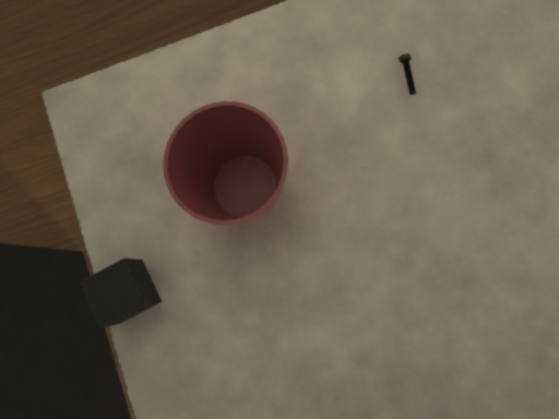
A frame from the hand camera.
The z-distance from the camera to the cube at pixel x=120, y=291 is 391 mm.
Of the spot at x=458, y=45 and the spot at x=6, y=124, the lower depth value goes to the spot at x=458, y=45.
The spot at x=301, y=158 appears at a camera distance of 435 mm.
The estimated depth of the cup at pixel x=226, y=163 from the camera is 436 mm.
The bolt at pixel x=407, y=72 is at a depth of 431 mm.
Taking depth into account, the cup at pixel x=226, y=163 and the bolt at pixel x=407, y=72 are 176 mm apart.
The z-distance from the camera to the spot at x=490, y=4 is 440 mm.
